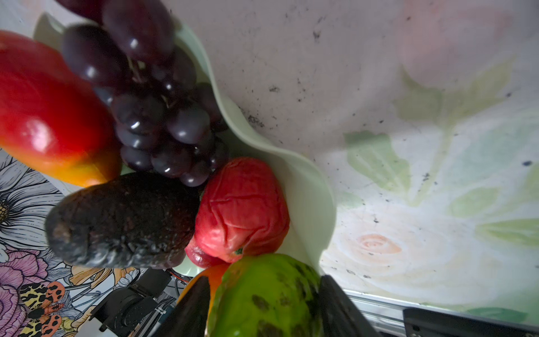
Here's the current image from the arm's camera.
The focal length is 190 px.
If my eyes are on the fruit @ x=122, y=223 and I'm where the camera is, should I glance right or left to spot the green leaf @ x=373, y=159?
right
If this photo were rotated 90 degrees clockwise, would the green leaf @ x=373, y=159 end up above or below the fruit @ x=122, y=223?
below
